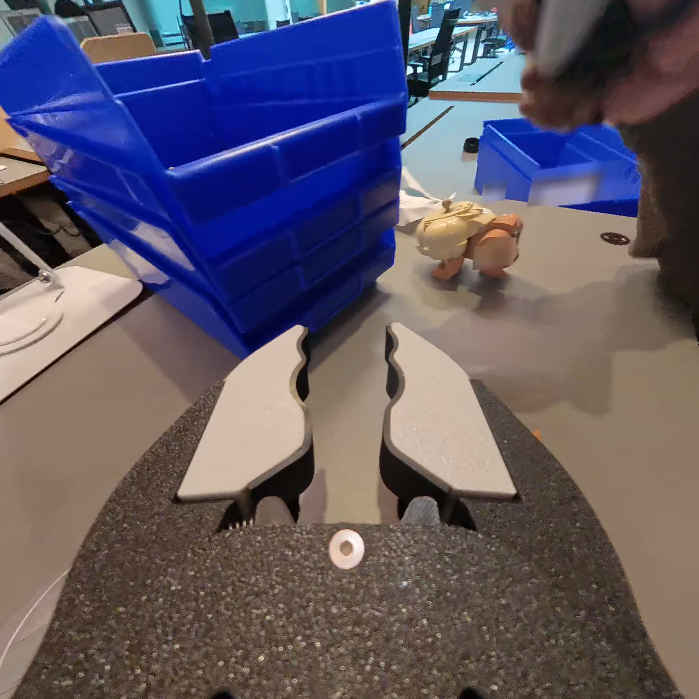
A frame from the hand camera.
Along the optical axis, the grey table near (567, 378) is offset behind the surface at (242, 283) by 6.9 centimetres.
Looking through the camera, the surface at (34, 446) is about 24.5 centimetres away.
When the surface at (516, 385) and the surface at (537, 25) are compared by camera distance, the farther is the surface at (516, 385).
The surface at (217, 432) lies at roughly 7.6 centimetres from the camera.
In the depth comparison of the surface at (688, 20) and the surface at (125, 1), the closer one is the surface at (688, 20).
